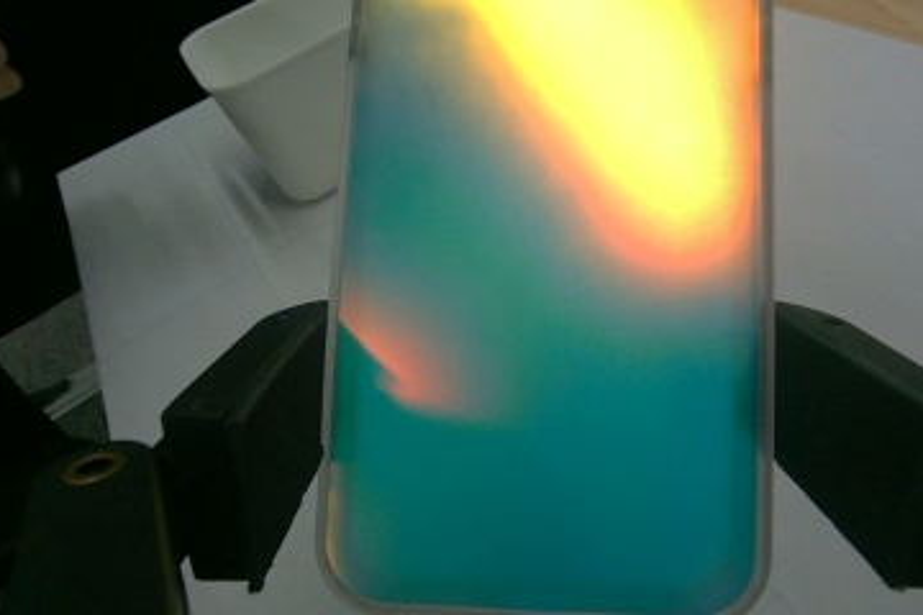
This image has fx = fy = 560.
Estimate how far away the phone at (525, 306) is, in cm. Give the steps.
True size ≈ 6.5 cm
Edges: (332, 306), (770, 306)
Size in the image = 770 - 332 = 438 px
Depth = focal length * true size / size in the image = 560 * 6.5 / 438 = 8.3 cm
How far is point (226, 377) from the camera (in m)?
0.07
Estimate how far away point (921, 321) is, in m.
0.23
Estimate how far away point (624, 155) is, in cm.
8.4
